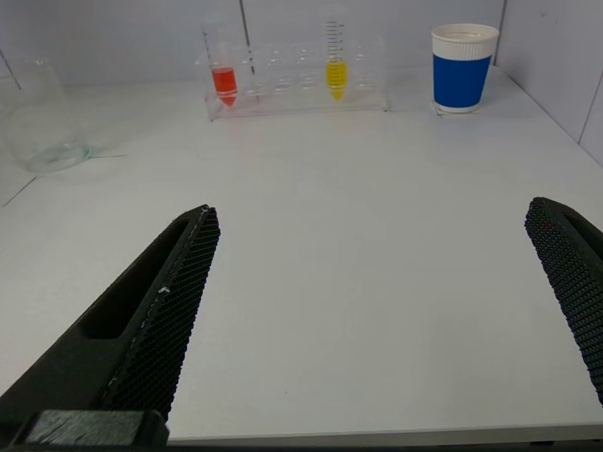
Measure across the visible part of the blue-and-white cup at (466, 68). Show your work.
True size ≈ 6.4 cm
Endpoints: (433, 68), (488, 68)
Size in pixels = 488 - 433 = 55 px
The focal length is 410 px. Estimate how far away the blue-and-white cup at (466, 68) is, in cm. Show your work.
Depth = focal length × true size / size in pixels = 410 × 6.4 / 55 = 47.7 cm
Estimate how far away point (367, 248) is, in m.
0.329
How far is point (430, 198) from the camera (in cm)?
37.8
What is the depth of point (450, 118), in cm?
51.1
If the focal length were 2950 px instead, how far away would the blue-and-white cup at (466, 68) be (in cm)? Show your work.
Depth = focal length × true size / size in pixels = 2950 × 6.4 / 55 = 343.3 cm
